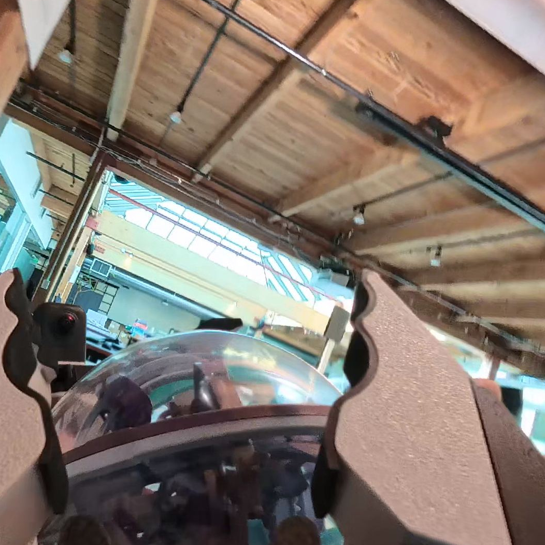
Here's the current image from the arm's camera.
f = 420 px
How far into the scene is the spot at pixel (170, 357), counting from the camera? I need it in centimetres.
18.7 centimetres
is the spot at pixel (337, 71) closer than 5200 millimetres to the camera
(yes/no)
yes
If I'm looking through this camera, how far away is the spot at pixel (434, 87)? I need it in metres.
3.491 metres
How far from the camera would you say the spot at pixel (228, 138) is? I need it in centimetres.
454.4 centimetres
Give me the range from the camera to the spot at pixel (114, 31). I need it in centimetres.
385.5 centimetres
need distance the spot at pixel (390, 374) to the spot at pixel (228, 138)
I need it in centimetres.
471.1 centimetres
